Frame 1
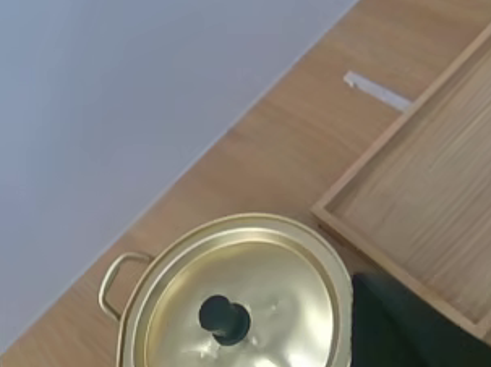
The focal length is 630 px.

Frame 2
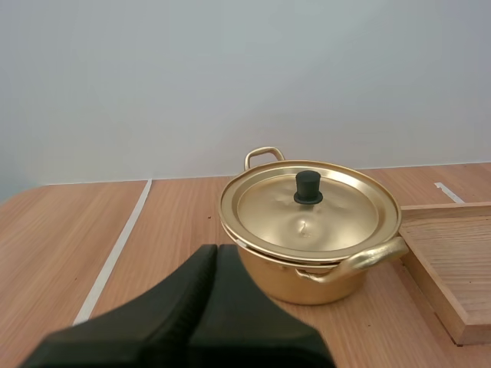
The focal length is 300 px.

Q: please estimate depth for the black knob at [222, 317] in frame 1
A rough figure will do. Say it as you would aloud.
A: thirty-nine centimetres
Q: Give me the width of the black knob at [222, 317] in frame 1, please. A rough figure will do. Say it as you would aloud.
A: three centimetres
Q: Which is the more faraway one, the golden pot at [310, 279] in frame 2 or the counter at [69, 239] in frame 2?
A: the counter
